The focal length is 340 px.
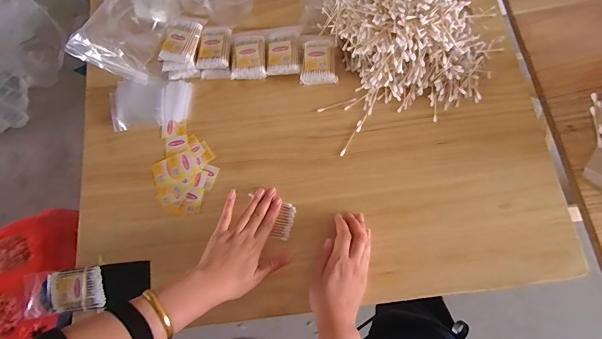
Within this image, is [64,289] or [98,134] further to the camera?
[98,134]

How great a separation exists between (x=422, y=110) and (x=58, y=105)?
1291mm

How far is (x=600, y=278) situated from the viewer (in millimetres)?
1050

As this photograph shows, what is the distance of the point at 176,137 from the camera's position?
59.5 centimetres

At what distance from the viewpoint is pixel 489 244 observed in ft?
1.679

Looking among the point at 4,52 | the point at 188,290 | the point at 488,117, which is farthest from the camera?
the point at 4,52

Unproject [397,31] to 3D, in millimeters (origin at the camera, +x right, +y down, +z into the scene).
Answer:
(142, -204, 506)

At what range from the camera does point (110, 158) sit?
0.592 meters

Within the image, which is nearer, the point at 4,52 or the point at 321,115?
the point at 321,115

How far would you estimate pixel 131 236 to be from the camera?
21.75 inches

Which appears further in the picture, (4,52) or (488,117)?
(4,52)

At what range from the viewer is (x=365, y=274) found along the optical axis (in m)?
0.499

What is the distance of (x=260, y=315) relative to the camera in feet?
1.694

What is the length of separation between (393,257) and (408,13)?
360 millimetres

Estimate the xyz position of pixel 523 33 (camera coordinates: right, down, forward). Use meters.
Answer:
(0.407, -0.248, 0.627)

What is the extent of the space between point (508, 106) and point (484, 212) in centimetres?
19.1

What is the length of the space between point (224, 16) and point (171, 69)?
0.134 meters

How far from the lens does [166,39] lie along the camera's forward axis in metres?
0.587

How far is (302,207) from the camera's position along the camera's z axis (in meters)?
0.550

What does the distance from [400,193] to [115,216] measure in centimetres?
46.5

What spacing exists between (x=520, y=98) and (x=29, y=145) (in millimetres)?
1453

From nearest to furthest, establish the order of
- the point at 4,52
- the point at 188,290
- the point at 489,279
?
the point at 188,290 → the point at 489,279 → the point at 4,52

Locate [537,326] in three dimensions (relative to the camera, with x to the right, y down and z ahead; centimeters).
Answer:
(67.1, 44.6, 97.0)
